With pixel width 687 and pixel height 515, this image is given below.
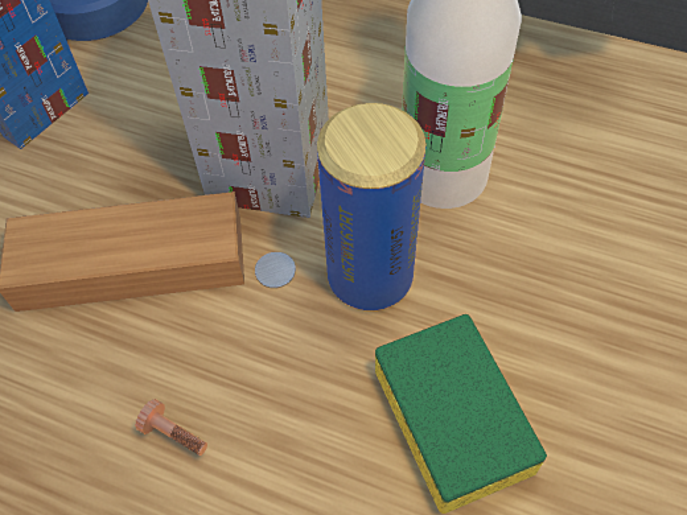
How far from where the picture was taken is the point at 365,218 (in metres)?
0.398

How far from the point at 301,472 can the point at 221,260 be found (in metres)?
0.129

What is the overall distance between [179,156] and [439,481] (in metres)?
0.286

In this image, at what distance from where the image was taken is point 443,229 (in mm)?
517

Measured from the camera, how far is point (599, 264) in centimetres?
50.1

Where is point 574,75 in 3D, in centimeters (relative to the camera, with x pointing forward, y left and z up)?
(58.3, -16.8, 13.2)

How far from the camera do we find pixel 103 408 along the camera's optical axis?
460mm

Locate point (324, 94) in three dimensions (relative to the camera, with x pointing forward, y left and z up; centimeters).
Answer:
(50.7, 1.2, 10.4)

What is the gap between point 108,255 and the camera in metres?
0.475

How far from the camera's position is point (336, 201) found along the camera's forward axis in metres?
0.396

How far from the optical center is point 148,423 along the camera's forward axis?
0.442m

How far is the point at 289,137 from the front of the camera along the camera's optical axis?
45.5 cm

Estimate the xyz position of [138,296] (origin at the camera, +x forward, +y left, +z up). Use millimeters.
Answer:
(494, 127, -24)

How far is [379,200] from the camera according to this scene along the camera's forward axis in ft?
1.261
